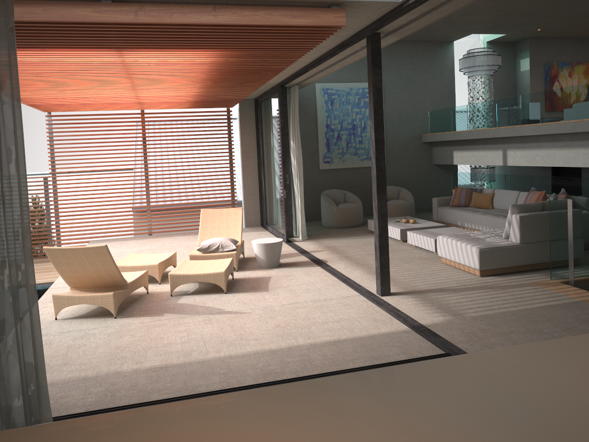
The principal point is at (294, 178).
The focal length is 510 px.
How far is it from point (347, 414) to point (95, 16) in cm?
355

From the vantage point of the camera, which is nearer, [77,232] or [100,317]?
[100,317]

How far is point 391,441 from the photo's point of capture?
134 centimetres

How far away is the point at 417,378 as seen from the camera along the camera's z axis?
170 cm

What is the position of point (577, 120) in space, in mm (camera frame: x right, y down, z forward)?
(4470, -911, 8020)

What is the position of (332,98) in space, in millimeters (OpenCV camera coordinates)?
(904, -1922, 12191)

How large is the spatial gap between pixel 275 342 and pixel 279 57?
310cm

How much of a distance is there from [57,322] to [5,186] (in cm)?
302

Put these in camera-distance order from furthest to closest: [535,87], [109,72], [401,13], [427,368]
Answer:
1. [535,87]
2. [109,72]
3. [401,13]
4. [427,368]

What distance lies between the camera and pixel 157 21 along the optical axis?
4.05 meters

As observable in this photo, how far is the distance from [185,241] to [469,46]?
28.7 ft

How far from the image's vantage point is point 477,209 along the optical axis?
9.92m

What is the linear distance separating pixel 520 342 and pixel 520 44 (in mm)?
11027

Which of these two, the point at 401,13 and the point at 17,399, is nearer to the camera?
the point at 17,399

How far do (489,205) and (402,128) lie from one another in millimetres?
3506

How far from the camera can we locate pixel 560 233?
6.10 metres

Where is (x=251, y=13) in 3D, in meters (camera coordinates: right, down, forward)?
(-0.36, -1.37, 4.24)

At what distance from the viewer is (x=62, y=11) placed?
3.88 metres

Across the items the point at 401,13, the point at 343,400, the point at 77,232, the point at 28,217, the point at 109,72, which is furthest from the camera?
the point at 77,232

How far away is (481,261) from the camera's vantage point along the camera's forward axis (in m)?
6.30

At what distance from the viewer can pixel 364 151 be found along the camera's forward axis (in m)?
12.5

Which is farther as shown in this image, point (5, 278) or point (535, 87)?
point (535, 87)

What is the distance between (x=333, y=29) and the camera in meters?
4.55
